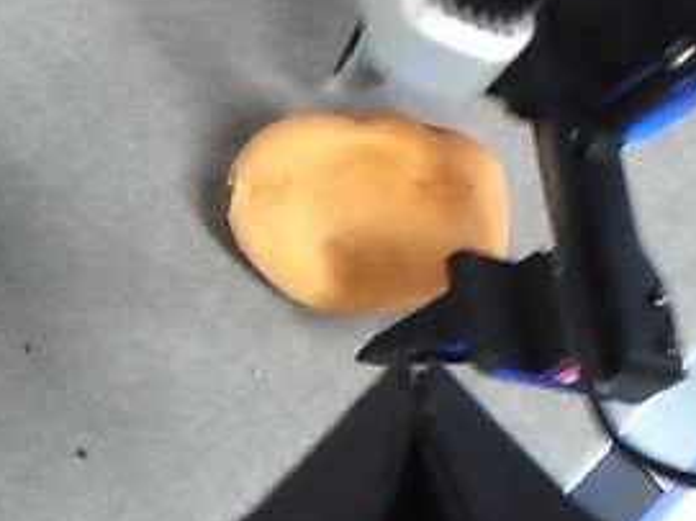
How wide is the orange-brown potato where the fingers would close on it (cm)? about 6 centimeters
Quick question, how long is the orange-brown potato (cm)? about 9 centimeters
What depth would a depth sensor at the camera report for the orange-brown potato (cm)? about 37 centimeters
